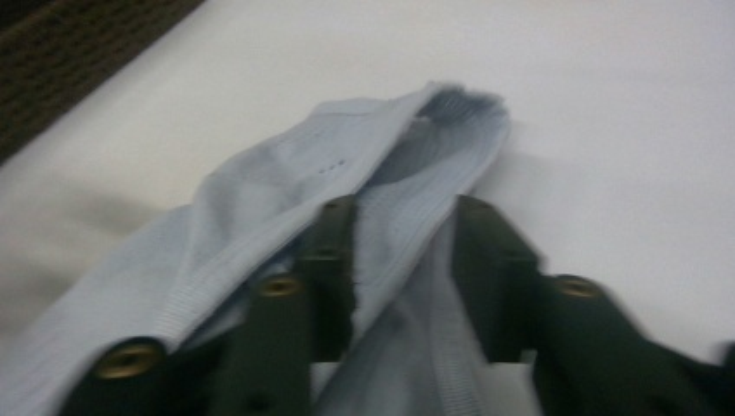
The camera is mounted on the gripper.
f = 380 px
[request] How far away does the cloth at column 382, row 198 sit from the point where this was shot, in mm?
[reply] 180
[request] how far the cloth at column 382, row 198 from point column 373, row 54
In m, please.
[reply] 0.178
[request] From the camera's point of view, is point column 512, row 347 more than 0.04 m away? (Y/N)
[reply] Y.
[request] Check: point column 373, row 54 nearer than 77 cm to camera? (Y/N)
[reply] Y.
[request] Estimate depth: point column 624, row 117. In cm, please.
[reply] 22.2
